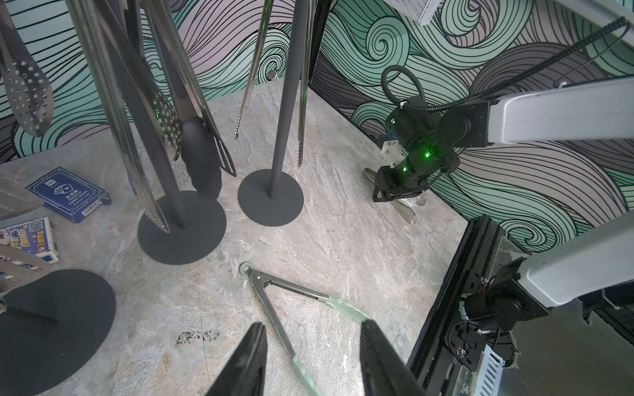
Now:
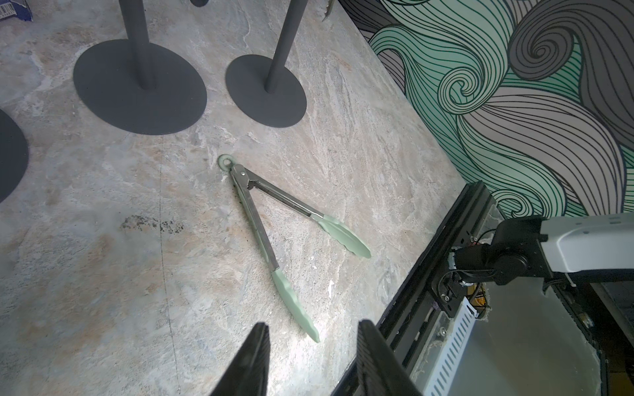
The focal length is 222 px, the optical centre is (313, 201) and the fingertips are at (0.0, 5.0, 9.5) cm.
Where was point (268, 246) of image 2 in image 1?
[284, 337]
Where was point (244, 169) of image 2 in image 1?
[259, 272]
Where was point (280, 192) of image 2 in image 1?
[290, 285]
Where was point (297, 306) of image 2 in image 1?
[314, 389]
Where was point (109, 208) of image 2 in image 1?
[167, 330]
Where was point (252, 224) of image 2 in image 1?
[270, 319]
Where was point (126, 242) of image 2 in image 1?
[180, 356]
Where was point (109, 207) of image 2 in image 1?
[167, 329]
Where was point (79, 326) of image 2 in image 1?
out of view
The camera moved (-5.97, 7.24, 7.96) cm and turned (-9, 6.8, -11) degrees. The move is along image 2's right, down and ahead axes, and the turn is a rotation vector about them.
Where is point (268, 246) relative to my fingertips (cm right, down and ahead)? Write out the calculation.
Same point in image 1: (284, 337)
Lens distortion: small, but non-square pixels can throw off triangulation
Estimated depth ~ 27.1 cm
Right of the camera ~ -5.5 cm
Down from the camera ~ 5.1 cm
From the fingertips = (right, down, depth) - fingertips = (-5.5, 5.1, 27.1) - (0.0, 5.0, 9.5) = (-5.5, 0.1, 17.6) cm
Between the fingers? no
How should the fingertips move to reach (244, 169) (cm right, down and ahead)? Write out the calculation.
Same point in image 1: (259, 272)
Lens distortion: small, but non-square pixels can throw off triangulation
Estimated depth ~ 29.9 cm
Right of the camera ~ -9.2 cm
Down from the camera ~ -4.1 cm
From the fingertips = (right, down, depth) - fingertips = (-9.2, -4.1, 29.9) - (0.0, 5.0, 9.5) = (-9.2, -9.1, 20.4) cm
Between the fingers? no
